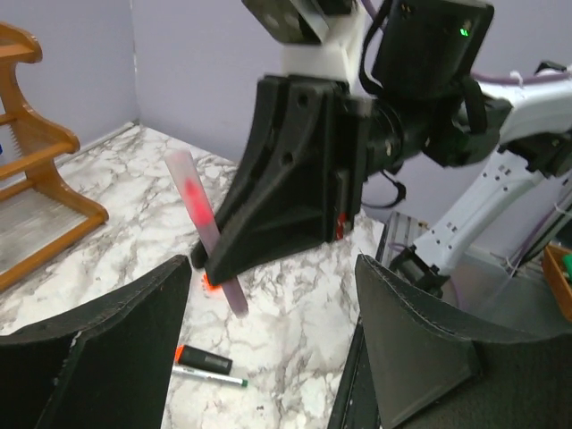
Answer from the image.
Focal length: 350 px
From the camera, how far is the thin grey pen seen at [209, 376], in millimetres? 481 mm
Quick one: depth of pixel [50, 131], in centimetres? 57.3 cm
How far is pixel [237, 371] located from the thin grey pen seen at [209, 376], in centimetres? 4.2 cm
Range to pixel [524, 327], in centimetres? 68.7 cm
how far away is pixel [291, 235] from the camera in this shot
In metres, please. 0.222 m
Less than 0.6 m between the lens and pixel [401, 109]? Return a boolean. true
